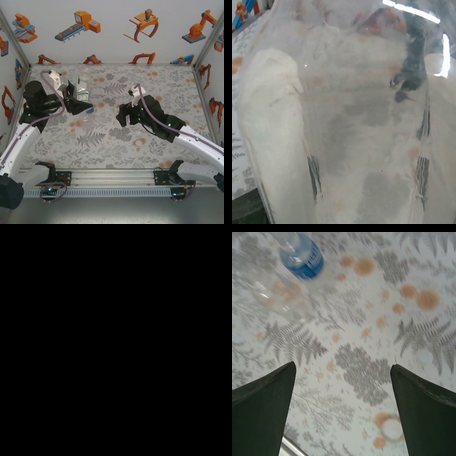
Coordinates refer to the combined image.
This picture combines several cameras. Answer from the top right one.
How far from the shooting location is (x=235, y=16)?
0.828m

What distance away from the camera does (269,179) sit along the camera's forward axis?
6.7 cm

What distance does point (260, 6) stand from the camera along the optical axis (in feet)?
3.028

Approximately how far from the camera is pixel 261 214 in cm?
7.7

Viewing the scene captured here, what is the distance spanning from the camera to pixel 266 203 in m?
0.084

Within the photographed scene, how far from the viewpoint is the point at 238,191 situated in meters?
0.458

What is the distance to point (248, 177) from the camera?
47.8 cm

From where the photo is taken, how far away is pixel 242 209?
7.8cm

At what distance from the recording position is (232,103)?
1.972 feet
